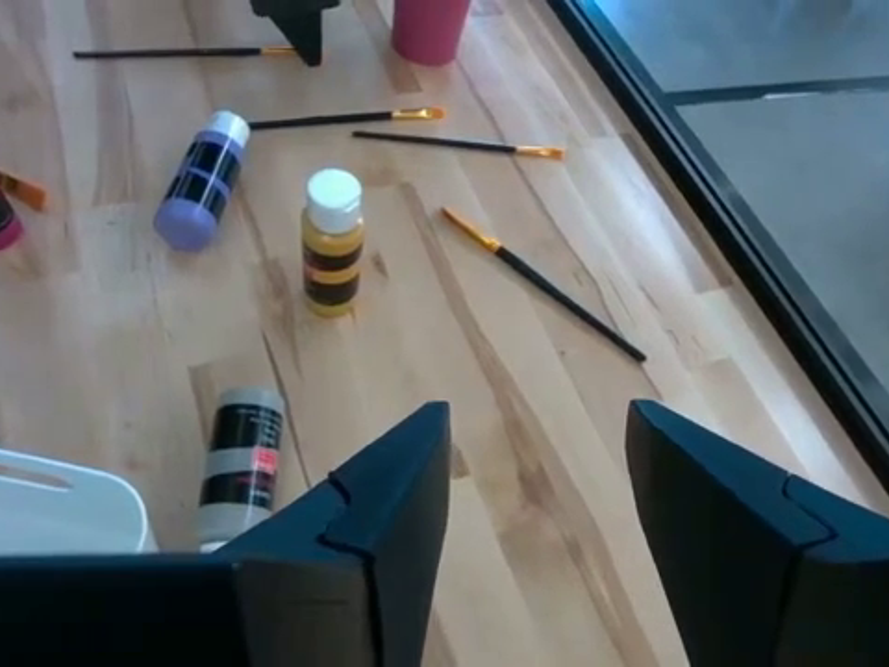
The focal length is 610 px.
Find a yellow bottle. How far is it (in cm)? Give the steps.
Pixel: (332, 241)
Edges: (302, 239), (363, 239)
Size in pixels = 363 - 302 = 61 px
True size: about 3.2 cm
Distance from the camera = focal length * true size / size in pixels = 610 * 3.2 / 61 = 32.0 cm
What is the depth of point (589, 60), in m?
0.591
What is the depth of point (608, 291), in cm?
44.4
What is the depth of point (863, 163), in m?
2.160
